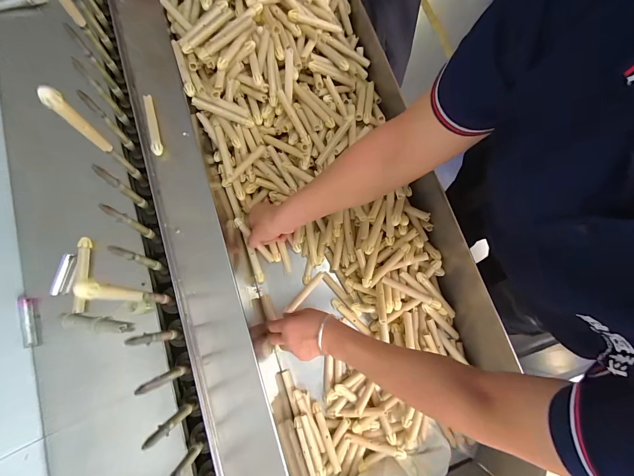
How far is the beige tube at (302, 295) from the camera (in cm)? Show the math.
Endpoints: (322, 272), (287, 313)
Real size ~ 10.5 cm
Size in pixels = sqrt((322 - 287)**2 + (313 - 272)**2) = 54 px
Focal length ~ 310 px
Depth = focal length * real size / size in pixels = 310 * 10.5 / 54 = 60.3 cm
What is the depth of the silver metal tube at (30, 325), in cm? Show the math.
Endpoints: (26, 296), (30, 348)
Real size ~ 7.5 cm
Size in pixels = sqrt((30 - 26)**2 + (348 - 296)**2) = 52 px
Depth = focal length * real size / size in pixels = 310 * 7.5 / 52 = 44.7 cm
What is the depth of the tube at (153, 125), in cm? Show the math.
Endpoints: (144, 94), (159, 156)
Real size ~ 10.7 cm
Size in pixels = sqrt((159 - 144)**2 + (156 - 94)**2) = 64 px
Depth = focal length * real size / size in pixels = 310 * 10.7 / 64 = 51.8 cm
